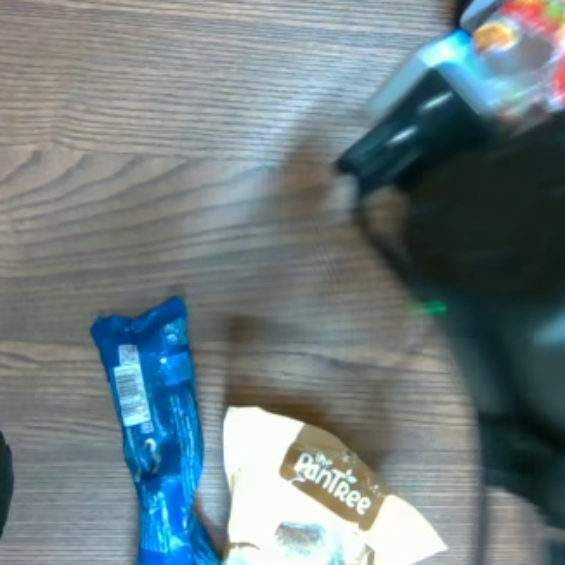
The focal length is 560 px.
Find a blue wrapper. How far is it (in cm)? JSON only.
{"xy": [141, 342], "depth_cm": 34.6}
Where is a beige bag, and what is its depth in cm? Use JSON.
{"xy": [321, 522], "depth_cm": 34.8}
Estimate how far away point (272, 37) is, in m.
0.368
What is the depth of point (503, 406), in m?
0.152
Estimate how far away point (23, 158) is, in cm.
35.3
